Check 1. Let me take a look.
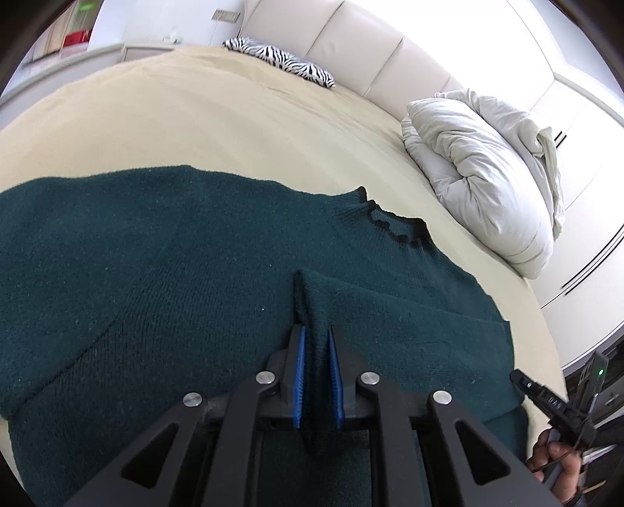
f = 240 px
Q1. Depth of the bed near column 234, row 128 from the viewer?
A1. Approx. 0.197 m.

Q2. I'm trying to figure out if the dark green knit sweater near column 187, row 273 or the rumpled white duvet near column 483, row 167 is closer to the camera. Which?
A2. The dark green knit sweater.

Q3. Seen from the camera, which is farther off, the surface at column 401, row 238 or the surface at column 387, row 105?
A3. The surface at column 387, row 105.

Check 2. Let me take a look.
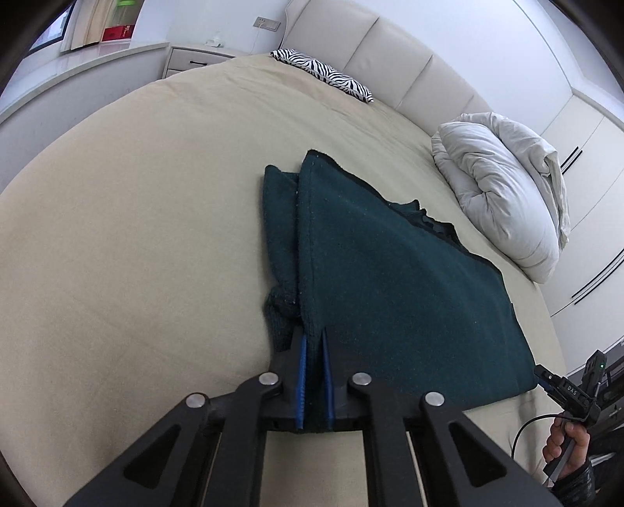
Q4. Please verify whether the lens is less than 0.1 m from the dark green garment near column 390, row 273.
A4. No.

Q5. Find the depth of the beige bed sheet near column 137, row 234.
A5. Approx. 0.115 m.

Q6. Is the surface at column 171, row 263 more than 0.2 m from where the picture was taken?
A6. No.

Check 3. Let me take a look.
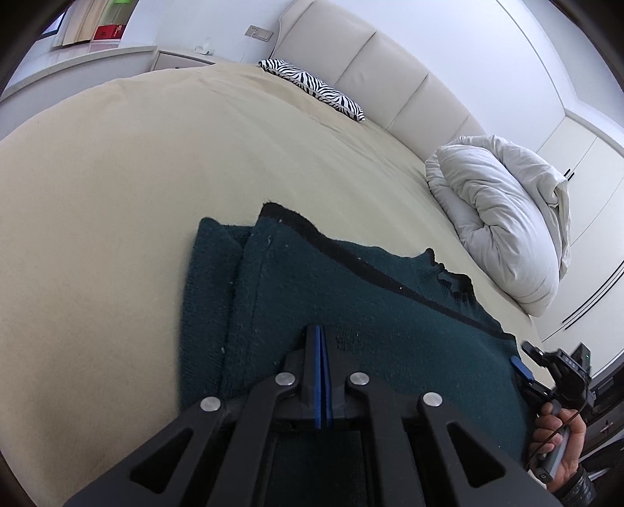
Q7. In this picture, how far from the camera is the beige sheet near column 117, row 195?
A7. Approx. 0.089 m.

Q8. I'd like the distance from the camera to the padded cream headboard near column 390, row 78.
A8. Approx. 1.019 m.

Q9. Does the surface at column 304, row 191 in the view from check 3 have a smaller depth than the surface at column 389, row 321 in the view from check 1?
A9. No.

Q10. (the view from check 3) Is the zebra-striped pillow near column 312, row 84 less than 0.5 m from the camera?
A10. No.

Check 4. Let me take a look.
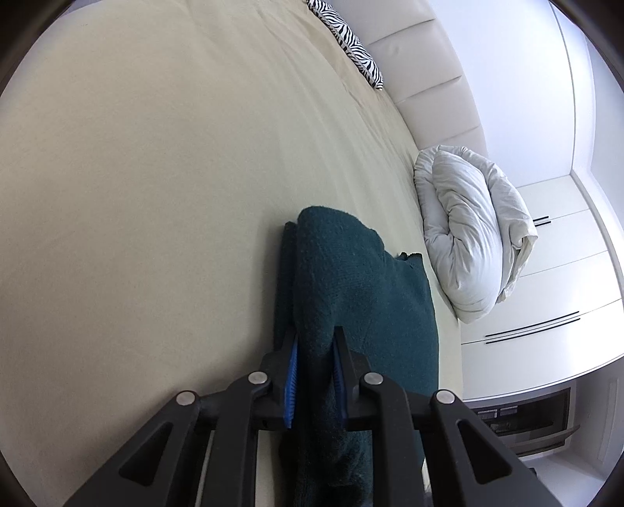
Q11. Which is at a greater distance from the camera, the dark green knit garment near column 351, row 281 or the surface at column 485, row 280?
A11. The surface at column 485, row 280.

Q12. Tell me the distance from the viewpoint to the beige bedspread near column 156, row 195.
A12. Approx. 0.078 m.

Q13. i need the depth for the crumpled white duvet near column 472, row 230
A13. Approx. 0.543 m.

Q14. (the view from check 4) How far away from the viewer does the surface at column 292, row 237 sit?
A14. Approx. 0.137 m.

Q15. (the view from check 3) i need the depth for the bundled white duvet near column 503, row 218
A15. Approx. 0.418 m.

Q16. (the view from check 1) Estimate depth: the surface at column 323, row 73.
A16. Approx. 0.807 m.

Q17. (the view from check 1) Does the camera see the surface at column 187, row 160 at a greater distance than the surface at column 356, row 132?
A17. No.

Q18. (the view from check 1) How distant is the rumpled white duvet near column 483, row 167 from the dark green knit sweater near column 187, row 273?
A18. Approx. 0.549 m.

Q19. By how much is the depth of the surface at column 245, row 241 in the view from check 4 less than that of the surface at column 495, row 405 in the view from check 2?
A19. 0.072 m.

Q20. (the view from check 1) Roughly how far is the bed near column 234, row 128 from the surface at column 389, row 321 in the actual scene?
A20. Approx. 0.220 m.

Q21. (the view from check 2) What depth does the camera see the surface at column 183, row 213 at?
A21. Approx. 0.141 m.

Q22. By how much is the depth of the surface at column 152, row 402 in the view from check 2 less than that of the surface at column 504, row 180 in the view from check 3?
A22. 0.371 m.

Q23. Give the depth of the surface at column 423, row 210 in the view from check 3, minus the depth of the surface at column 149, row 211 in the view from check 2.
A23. 0.316 m.

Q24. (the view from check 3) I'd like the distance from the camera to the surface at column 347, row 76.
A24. Approx. 1.029 m.

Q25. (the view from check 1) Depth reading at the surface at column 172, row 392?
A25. Approx. 0.070 m.

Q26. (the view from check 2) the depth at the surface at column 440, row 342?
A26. Approx. 0.179 m.

